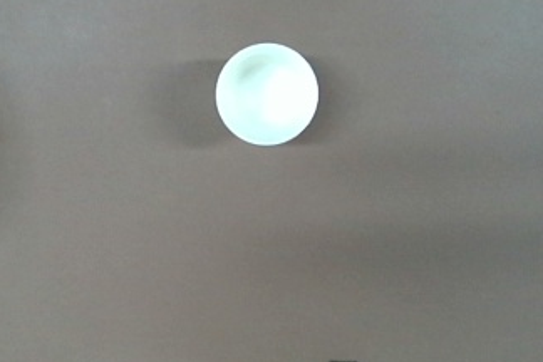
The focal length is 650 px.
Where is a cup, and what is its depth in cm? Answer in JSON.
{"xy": [267, 94], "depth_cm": 52.4}
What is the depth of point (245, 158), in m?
0.58
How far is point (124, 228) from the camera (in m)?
0.60
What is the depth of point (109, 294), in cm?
60.7
